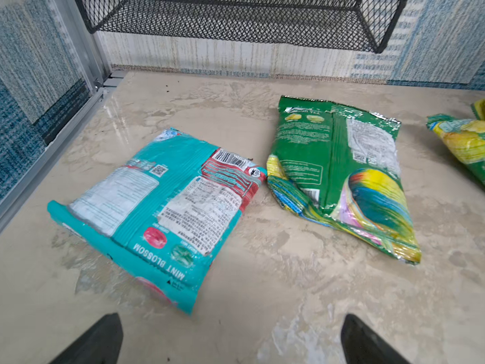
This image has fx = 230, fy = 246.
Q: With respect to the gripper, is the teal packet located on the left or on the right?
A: left
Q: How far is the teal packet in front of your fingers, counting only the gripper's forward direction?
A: 3.4 inches
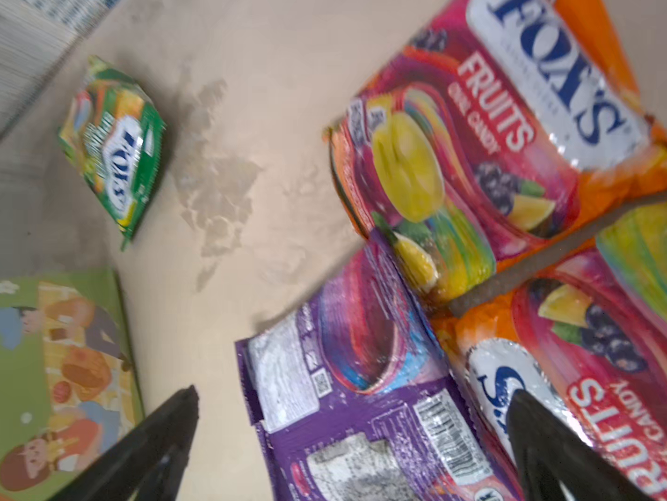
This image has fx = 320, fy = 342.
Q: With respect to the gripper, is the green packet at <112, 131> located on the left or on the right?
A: left
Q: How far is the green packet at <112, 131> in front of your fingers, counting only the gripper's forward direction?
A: 9.3 inches
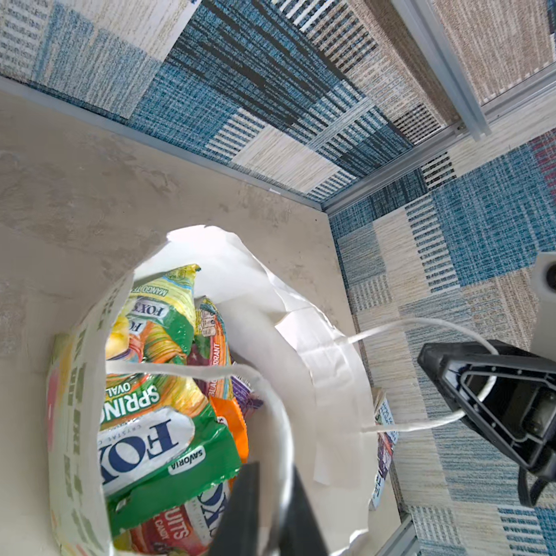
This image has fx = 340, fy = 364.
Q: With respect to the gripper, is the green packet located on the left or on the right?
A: left
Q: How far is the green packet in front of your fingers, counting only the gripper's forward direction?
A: 4.0 inches
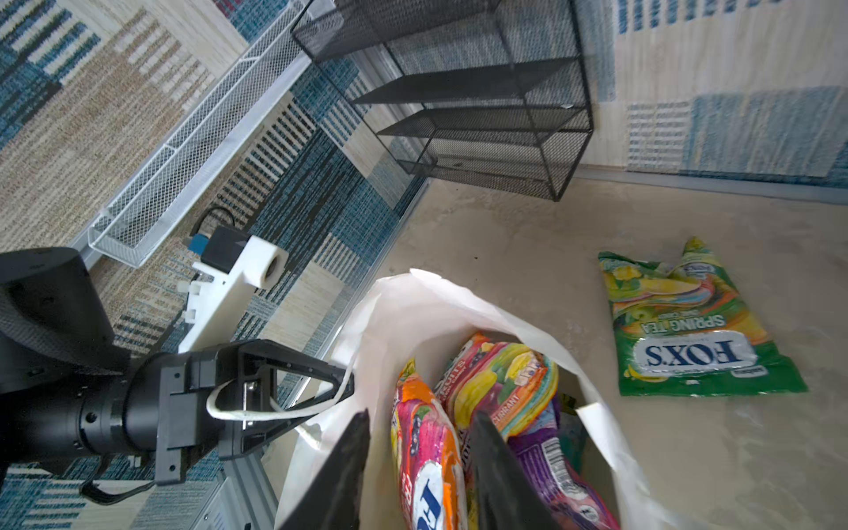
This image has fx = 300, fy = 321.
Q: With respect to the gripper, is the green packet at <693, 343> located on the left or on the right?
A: right
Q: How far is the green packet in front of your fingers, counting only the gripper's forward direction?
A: 6.8 inches
